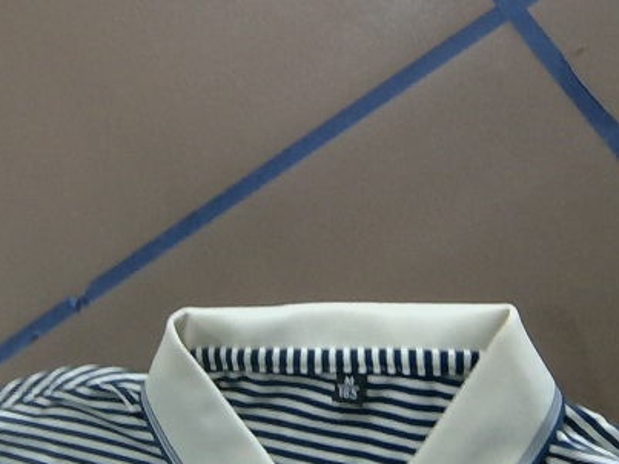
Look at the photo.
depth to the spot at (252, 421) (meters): 0.33
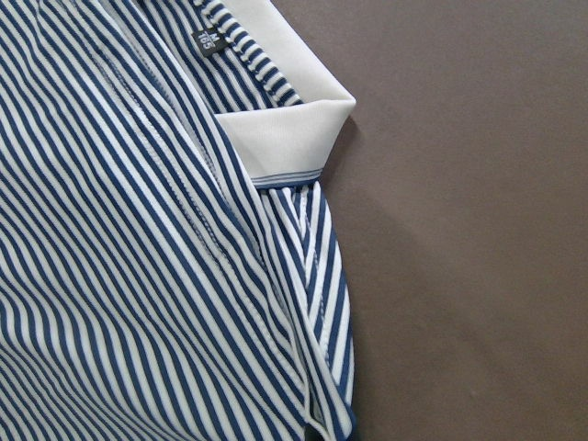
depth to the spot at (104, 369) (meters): 0.20
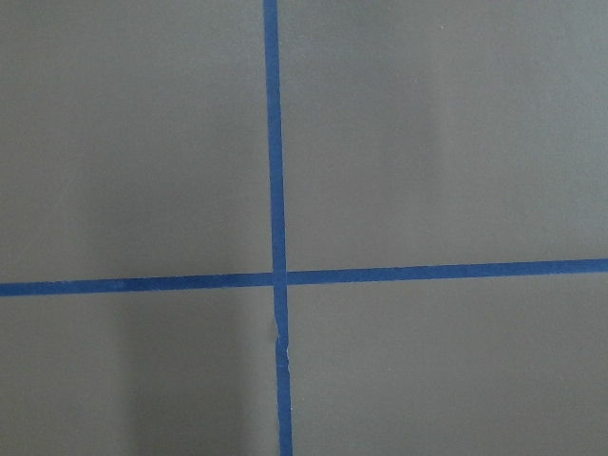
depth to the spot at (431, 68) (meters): 0.33
